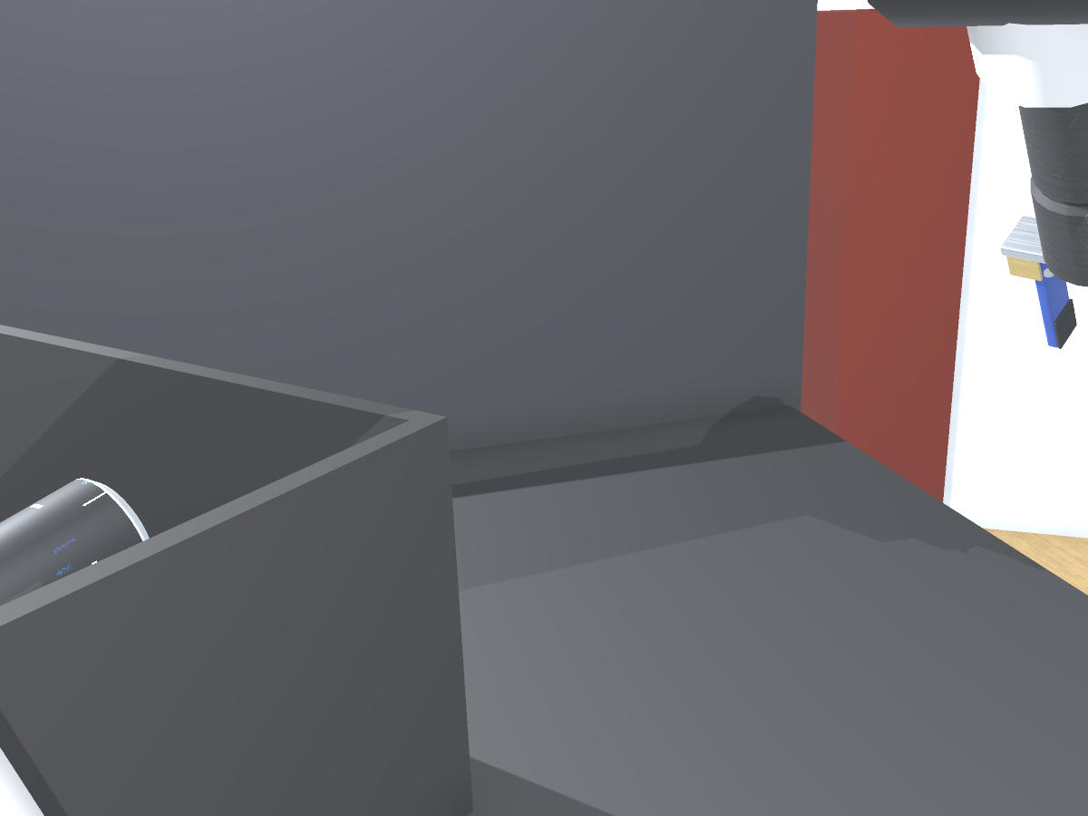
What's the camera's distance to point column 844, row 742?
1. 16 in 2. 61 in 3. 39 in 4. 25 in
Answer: 4
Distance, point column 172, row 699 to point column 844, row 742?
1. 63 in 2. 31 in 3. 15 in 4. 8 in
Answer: 3
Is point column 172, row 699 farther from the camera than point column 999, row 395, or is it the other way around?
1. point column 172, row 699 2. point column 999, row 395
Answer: 2
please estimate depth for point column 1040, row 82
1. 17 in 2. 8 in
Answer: 1
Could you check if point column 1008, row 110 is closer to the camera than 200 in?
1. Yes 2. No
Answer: 1
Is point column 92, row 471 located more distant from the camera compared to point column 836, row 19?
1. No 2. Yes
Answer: 1
